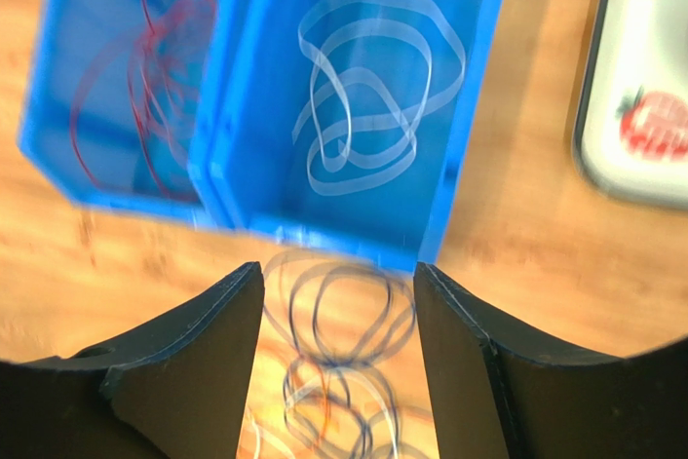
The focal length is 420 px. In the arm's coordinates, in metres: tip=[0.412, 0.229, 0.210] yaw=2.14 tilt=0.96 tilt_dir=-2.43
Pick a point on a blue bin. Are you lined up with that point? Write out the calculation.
Blue bin: at (382, 222)
Going straight down, the gripper lands at: (383, 260)
Offset right in the picture ≈ -0.007 m
Offset up in the picture ≈ 0.030 m
Picture right, in the arm's axes = (cos(yaw), sin(yaw)) = (cos(2.14), sin(2.14)) = (-0.539, 0.842)
Picture up, in the arm's axes = (-sin(yaw), cos(yaw)) = (-0.842, -0.539)
Move = offset right × picture right + offset up × picture up = -0.007 × (-0.539, 0.842) + 0.030 × (-0.842, -0.539) = (-0.021, -0.022) m
New position = tip + move = (0.412, 0.229) + (-0.021, -0.022) = (0.391, 0.207) m
Distance to move = √((-0.021)² + (-0.022)²) = 0.030 m
Lined up (within 0.02 m)? 0.030 ≥ 0.02, so no
